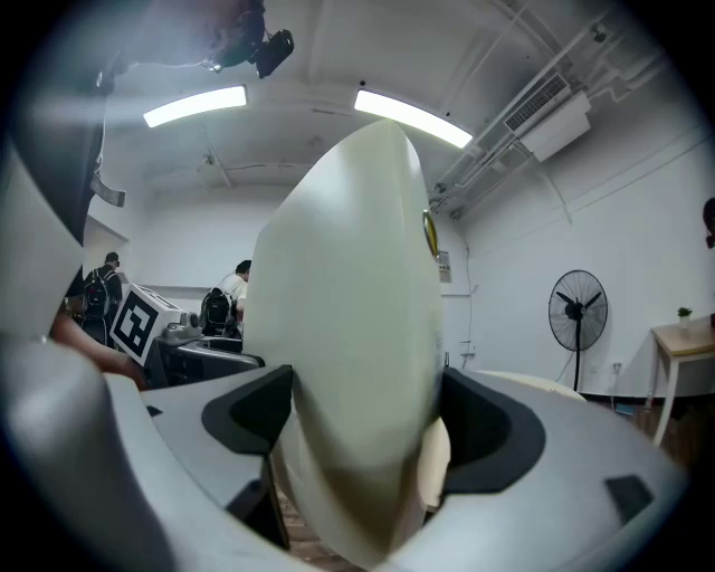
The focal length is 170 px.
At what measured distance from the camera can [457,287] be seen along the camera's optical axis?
8.422 feet

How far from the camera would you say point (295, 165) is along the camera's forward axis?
1811mm

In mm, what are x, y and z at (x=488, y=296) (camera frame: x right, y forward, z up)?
(2033, 2270, -167)

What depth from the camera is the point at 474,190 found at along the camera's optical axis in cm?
229.9

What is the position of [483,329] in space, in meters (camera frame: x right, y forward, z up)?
(2.003, 2.330, -0.697)

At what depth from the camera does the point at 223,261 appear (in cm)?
182.0

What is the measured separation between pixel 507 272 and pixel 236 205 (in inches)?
158.80

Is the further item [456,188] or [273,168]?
[456,188]

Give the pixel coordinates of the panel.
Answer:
(351, 368)

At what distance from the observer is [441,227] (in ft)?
8.996

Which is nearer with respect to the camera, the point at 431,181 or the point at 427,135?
the point at 427,135

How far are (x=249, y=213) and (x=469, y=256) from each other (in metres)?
3.566

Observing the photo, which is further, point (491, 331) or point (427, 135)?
point (491, 331)

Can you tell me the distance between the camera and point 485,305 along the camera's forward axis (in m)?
2.324

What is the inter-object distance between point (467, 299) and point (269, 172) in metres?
3.625

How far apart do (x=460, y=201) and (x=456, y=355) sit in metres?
2.606

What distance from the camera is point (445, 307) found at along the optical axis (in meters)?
2.491

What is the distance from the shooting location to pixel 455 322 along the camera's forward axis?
2474 millimetres
